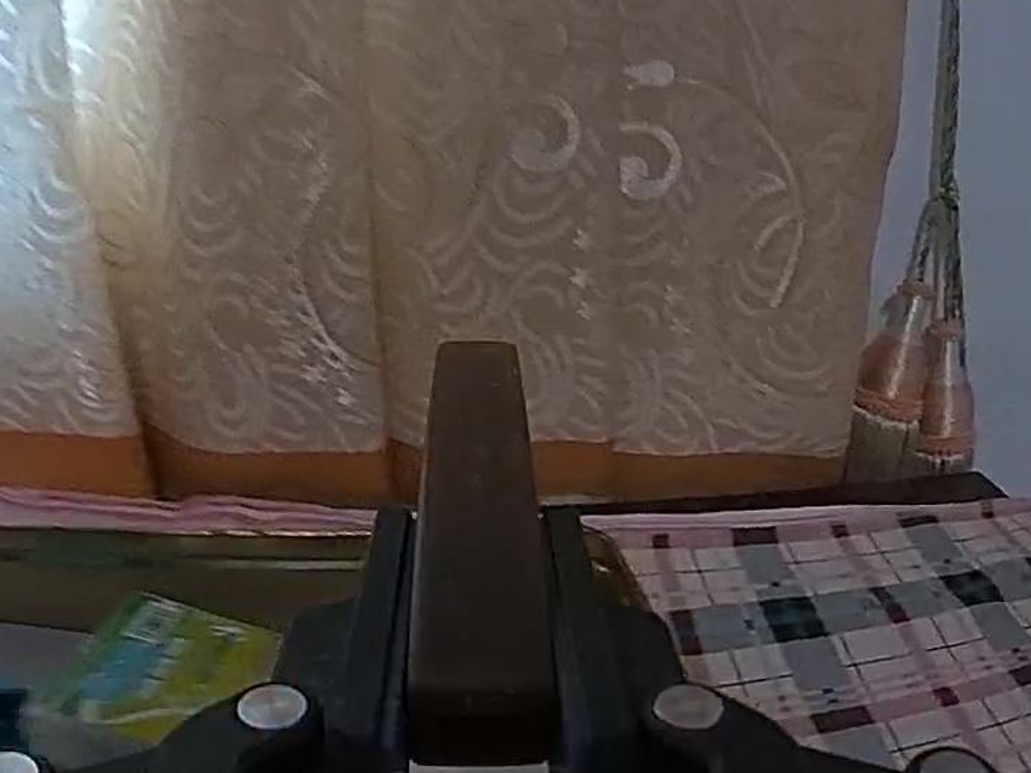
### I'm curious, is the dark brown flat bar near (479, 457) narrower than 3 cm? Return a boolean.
True

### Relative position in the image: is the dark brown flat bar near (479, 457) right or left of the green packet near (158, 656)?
right

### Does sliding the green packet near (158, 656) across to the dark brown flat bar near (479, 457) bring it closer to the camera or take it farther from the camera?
closer

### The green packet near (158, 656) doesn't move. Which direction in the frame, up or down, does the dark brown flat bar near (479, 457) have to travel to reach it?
down

